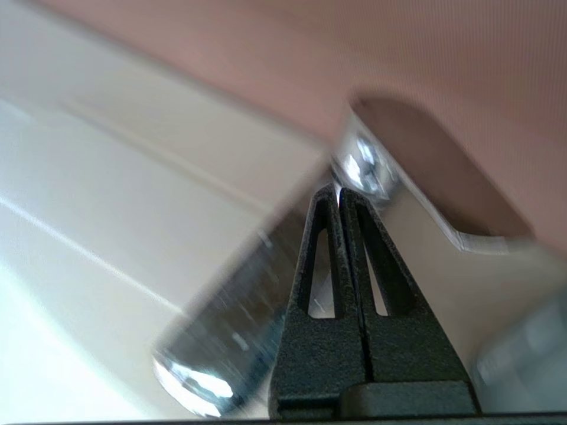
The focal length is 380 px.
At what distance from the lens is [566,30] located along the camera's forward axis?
0.176 meters

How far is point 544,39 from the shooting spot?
0.600ft

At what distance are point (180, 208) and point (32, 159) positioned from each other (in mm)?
137

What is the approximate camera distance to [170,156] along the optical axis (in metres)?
0.358

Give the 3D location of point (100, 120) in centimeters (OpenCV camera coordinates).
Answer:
(-17.8, -9.0, 38.0)

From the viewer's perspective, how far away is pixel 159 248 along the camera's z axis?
293mm

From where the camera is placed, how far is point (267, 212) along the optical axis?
0.325 m

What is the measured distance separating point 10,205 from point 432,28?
0.329 meters

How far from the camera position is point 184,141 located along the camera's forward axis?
0.357 meters

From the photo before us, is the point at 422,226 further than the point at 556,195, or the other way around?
the point at 422,226

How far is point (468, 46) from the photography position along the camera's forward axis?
0.664ft

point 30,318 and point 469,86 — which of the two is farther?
point 30,318

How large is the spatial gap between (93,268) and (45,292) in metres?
0.079

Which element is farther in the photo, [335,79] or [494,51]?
[335,79]

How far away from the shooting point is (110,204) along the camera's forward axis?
0.316 meters

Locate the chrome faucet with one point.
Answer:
[229,330]

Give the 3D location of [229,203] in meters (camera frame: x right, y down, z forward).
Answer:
(-0.046, -0.008, 0.328)

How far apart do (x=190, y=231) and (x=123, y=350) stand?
107 millimetres
